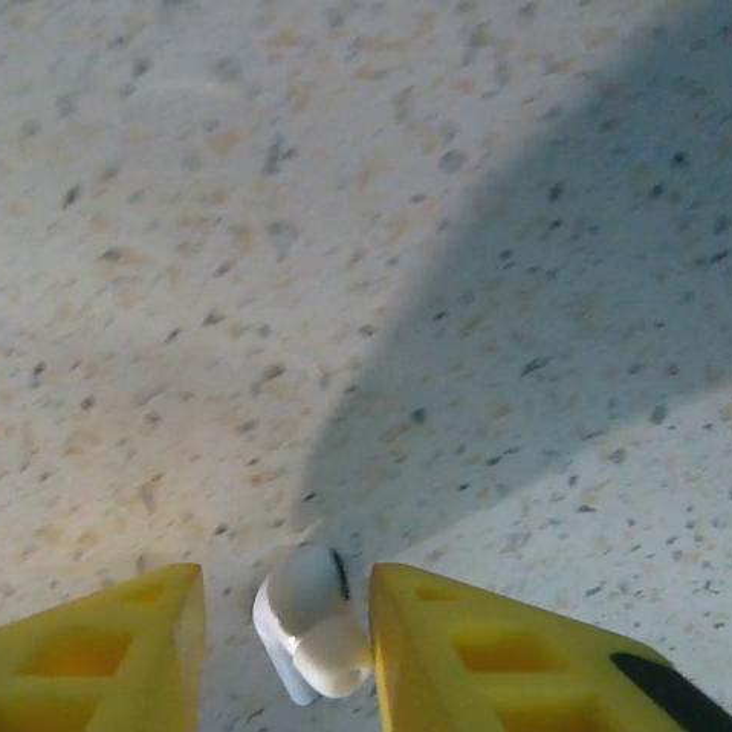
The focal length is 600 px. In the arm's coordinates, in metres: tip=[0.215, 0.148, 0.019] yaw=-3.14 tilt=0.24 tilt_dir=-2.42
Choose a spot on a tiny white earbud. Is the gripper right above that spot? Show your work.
Tiny white earbud: pixel (309, 625)
Spot straight below the gripper: (284, 583)
Gap right in the image ≈ 0.003 m
Gap up in the image ≈ -0.005 m
Image right, in the arm's axes = (cos(yaw), sin(yaw)) = (cos(-3.14), sin(-3.14)) = (-1.000, -0.002)
Image up, in the arm's axes = (-sin(yaw), cos(yaw)) = (0.002, -1.000)
Move = gap right × image right + gap up × image up = 0.003 × (-1.000, -0.002) + (-0.005) × (0.002, -1.000) = (-0.003, 0.005) m
New position = tip + move = (0.215, 0.148) + (-0.003, 0.005) = (0.212, 0.153) m
Length of the move = √((-0.003)² + 0.005²) = 0.006 m
Lined up (within 0.02 m)? 0.006 < 0.02, so yes
